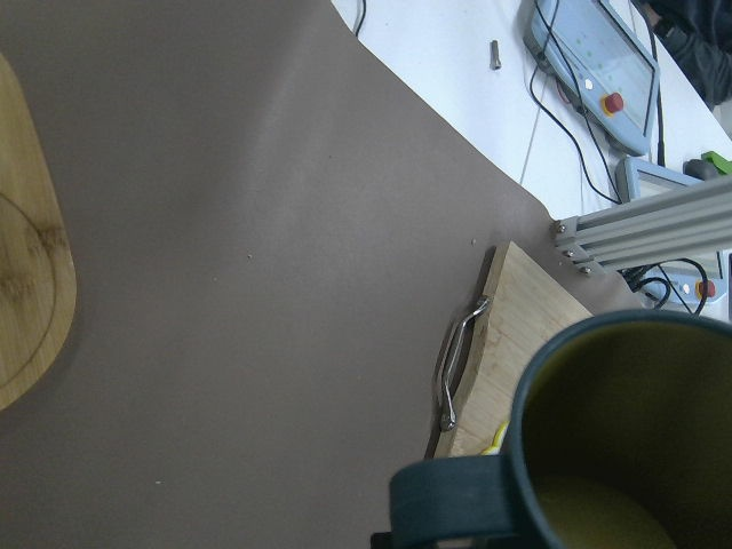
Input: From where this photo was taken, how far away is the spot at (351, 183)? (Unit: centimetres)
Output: 40.0 centimetres
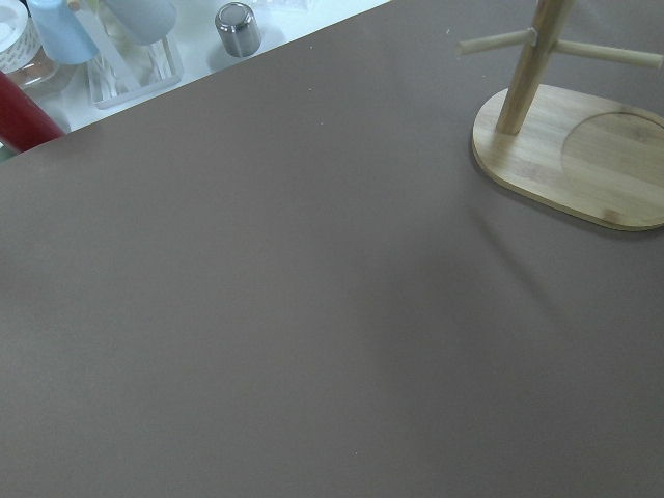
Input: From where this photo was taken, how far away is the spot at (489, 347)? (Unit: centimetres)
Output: 42.5 centimetres
